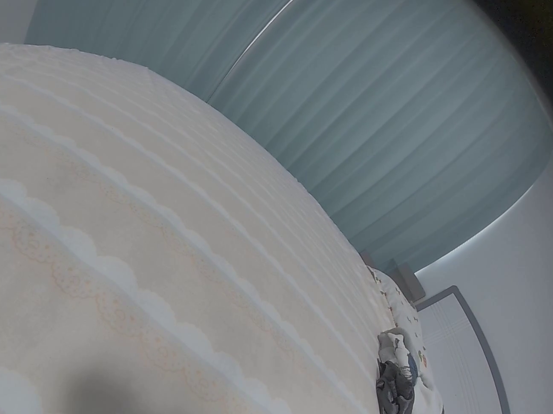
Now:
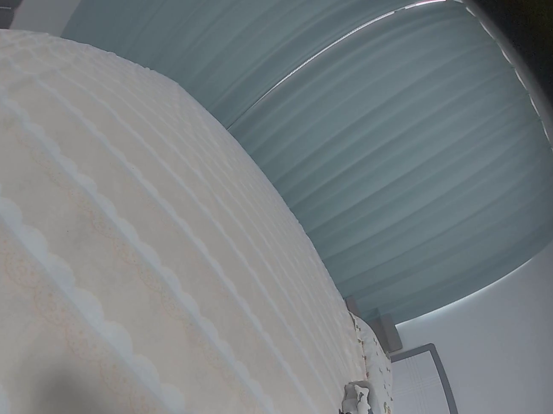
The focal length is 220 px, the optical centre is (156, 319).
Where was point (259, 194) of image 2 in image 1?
[252, 153]
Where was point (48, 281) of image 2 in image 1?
[29, 223]
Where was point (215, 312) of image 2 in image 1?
[227, 249]
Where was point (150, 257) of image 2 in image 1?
[143, 198]
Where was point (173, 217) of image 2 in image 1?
[163, 165]
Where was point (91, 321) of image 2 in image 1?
[82, 257]
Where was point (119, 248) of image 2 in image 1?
[107, 190]
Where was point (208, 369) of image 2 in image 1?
[232, 308]
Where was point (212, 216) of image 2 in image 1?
[205, 166]
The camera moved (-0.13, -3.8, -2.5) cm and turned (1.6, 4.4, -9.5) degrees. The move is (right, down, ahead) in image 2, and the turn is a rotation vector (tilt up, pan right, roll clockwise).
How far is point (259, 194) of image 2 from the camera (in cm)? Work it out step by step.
Same point in image 1: (252, 153)
Lens distortion: too large to triangulate
Estimated depth ~ 55.0 cm
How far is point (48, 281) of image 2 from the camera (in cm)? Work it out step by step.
Same point in image 1: (29, 223)
Lens distortion: too large to triangulate
Estimated depth ~ 12.6 cm
